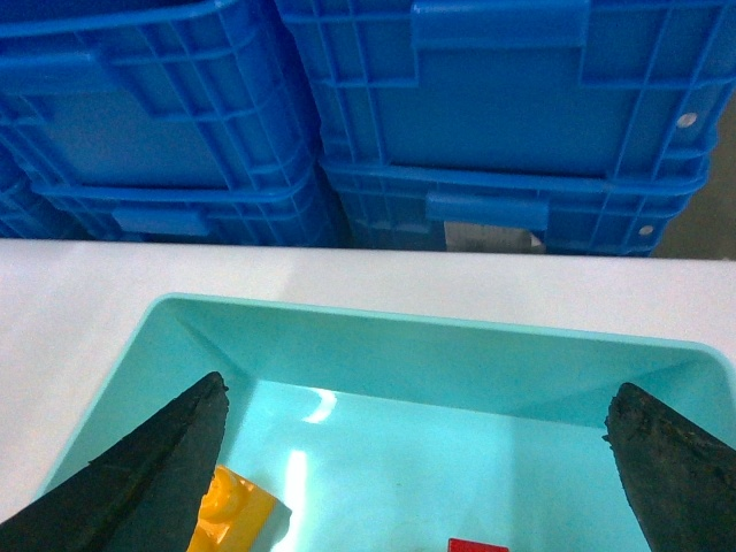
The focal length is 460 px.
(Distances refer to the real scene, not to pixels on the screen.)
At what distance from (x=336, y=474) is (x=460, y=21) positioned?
0.960 ft

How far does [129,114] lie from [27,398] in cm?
25.1

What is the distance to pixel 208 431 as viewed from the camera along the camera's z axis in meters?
0.088

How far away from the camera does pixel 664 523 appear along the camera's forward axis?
0.274 ft

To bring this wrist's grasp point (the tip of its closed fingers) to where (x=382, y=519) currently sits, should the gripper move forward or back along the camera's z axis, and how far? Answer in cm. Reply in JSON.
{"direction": "forward", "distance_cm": 17.6}

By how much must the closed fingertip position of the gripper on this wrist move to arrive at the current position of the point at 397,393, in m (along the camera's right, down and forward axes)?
(0.006, 0.051, 0.213)

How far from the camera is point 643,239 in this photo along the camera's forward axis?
1.281 feet

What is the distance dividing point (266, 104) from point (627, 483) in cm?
33.9

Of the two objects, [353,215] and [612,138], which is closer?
[612,138]

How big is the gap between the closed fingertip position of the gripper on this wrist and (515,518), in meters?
0.212

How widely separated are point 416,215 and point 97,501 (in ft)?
1.278

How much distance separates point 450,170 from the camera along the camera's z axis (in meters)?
0.386

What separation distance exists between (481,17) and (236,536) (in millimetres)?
333

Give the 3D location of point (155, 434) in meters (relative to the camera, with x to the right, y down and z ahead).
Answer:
(-0.037, 0.025, 0.077)

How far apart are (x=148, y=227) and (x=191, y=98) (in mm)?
172

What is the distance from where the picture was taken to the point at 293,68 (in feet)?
1.217

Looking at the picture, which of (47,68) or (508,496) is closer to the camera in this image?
(508,496)

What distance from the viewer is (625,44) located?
273mm

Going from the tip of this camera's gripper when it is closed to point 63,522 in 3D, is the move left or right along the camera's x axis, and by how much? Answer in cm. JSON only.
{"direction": "left", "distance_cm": 5.0}

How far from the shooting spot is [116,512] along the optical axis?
0.063 meters

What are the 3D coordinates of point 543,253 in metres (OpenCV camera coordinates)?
(0.155, -0.030, 0.424)

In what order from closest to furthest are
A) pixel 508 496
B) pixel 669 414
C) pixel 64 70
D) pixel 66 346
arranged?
pixel 669 414, pixel 508 496, pixel 64 70, pixel 66 346

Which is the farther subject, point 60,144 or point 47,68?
point 60,144

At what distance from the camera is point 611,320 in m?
0.335

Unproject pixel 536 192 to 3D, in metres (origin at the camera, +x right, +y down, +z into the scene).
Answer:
(0.130, -0.076, 0.371)

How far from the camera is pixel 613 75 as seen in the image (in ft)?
0.951

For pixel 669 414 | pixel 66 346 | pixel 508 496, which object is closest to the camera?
pixel 669 414
